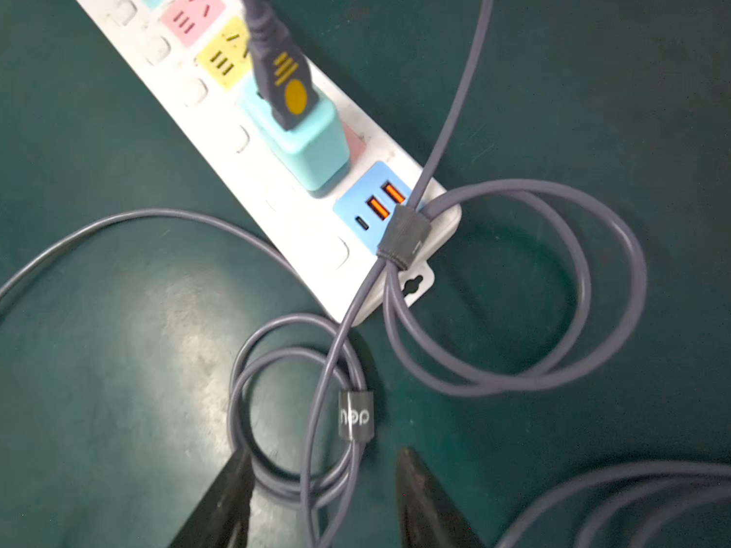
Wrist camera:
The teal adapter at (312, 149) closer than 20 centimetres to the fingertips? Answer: yes
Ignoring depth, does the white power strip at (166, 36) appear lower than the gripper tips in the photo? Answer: no
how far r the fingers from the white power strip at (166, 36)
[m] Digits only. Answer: 0.250
